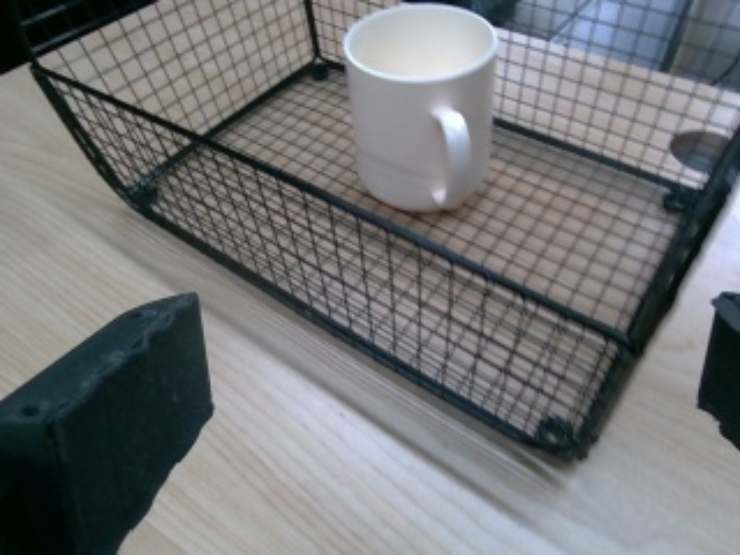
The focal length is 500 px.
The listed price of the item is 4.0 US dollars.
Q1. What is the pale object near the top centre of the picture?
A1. It is a white mug with a handle.

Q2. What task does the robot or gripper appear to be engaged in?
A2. Possibly placing or retrieving a mug

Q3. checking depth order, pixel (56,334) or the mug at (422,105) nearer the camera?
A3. The mug at (422,105).

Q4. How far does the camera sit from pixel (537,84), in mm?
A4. 392 mm.

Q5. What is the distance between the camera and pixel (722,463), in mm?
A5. 205 mm.

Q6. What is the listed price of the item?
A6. 4.0 US dollars

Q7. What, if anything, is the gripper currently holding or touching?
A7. Nothing

